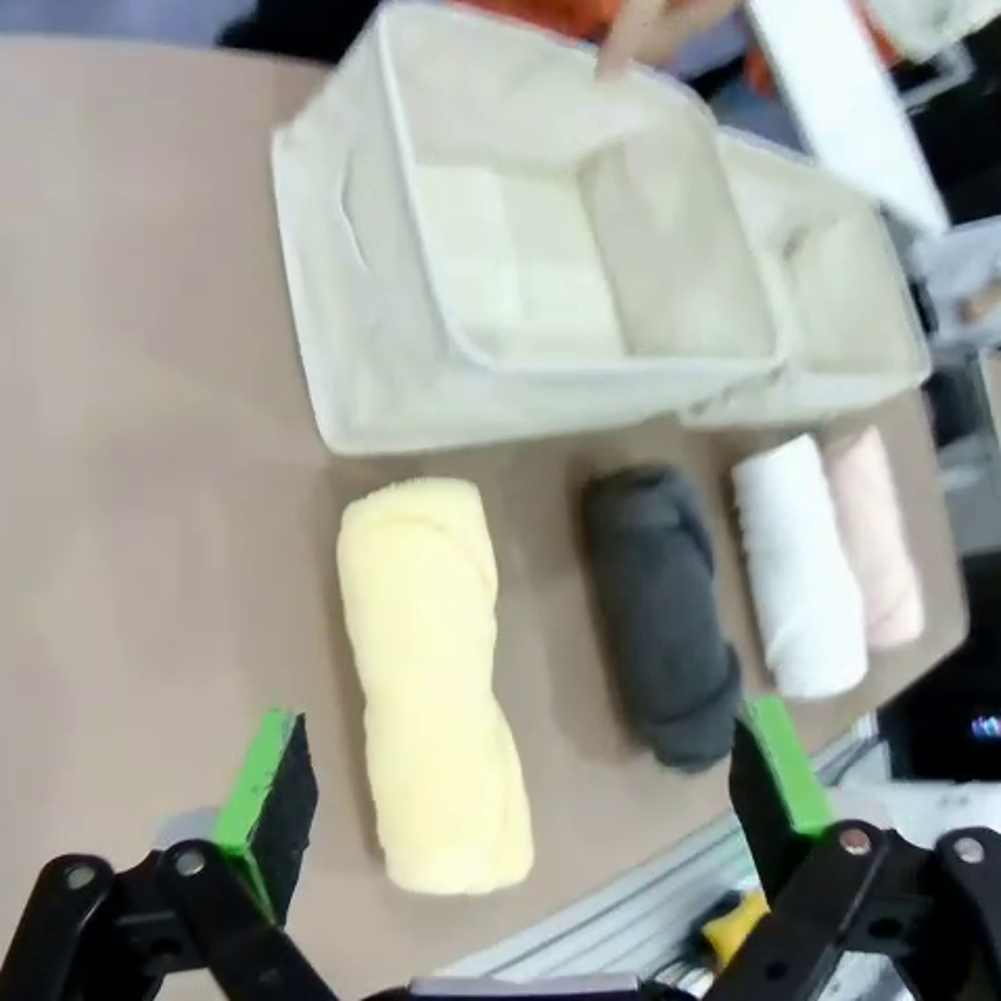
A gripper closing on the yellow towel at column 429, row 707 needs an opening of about 6.4 centimetres.
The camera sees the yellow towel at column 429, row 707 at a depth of 35.6 centimetres.
